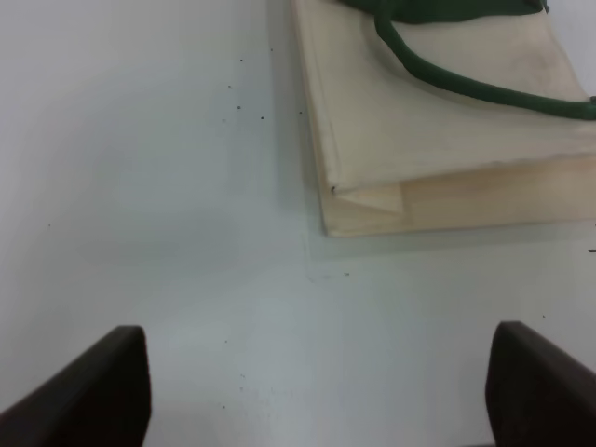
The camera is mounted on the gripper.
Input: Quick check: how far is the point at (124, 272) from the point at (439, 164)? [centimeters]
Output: 23.5
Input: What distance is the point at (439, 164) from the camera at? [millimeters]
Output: 393
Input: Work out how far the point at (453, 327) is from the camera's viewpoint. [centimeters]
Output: 38.8
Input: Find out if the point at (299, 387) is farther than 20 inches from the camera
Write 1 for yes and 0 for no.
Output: 0
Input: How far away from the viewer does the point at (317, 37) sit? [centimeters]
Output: 47.9
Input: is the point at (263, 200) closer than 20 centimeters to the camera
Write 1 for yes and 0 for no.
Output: 0
